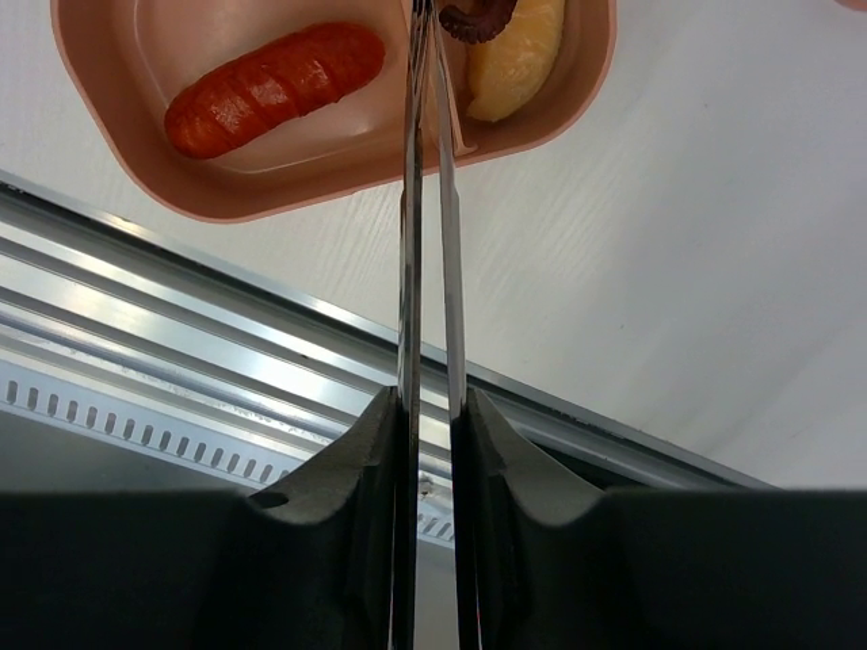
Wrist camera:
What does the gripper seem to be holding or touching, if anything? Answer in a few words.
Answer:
a dark-red, curled piece of food
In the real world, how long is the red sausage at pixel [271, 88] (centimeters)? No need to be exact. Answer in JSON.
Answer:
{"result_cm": 9}
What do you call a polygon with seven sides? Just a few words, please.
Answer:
a heptagon
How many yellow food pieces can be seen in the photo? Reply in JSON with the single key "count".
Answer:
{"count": 1}
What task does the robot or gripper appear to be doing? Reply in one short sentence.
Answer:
It seems to be moving food into or out of a divided container.
